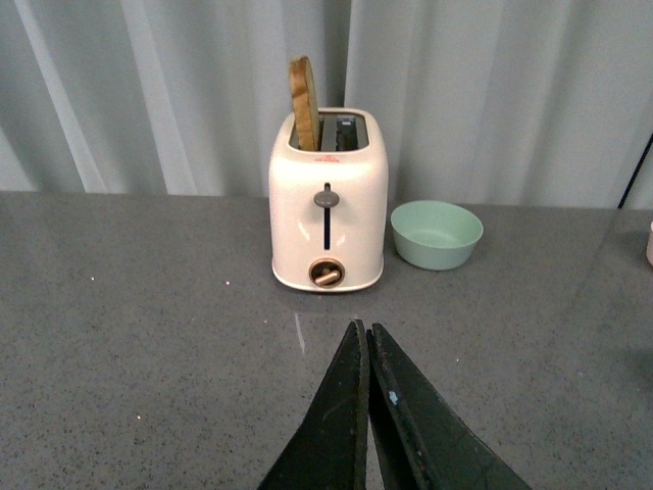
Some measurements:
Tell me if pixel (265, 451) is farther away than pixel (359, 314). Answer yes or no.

no

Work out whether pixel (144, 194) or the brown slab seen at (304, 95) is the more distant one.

pixel (144, 194)

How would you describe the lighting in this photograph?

Soft and fairly even

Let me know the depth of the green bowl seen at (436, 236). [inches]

about 23.4 in

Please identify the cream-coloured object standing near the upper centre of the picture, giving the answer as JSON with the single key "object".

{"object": "toaster"}

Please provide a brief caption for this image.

Toaster and green bowl on a dark surface

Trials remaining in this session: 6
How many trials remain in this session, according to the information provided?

There are 6 trials remaining in this session.

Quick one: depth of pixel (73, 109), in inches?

about 23.9 in

